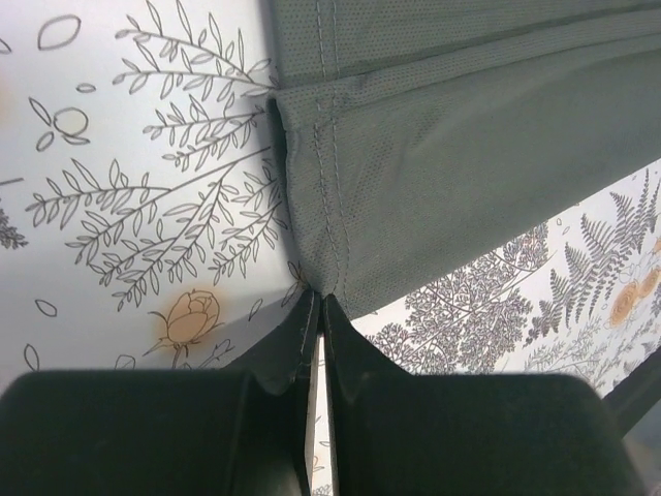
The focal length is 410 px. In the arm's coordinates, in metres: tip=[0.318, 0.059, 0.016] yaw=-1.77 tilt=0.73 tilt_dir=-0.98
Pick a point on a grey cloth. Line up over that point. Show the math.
Grey cloth: pixel (446, 124)
Where the gripper would land: (312, 296)
Gap right in the image ~ 0.058 m
Gap up in the image ~ 0.060 m
Image right, in the arm's axes = (cos(yaw), sin(yaw)) = (cos(-1.77), sin(-1.77)) = (-0.198, -0.980)
Image up, in the arm's axes = (-sin(yaw), cos(yaw)) = (0.980, -0.198)
Move = gap right * image right + gap up * image up = 0.058 * (-0.198, -0.980) + 0.060 * (0.980, -0.198) = (0.047, -0.069) m
Goal = tip + move = (0.318, 0.059) + (0.047, -0.069) = (0.365, -0.010) m
Length of the move = sqrt(0.047**2 + (-0.069)**2) = 0.083 m
Already lined up (within 0.02 m)? 0.083 >= 0.02, so no
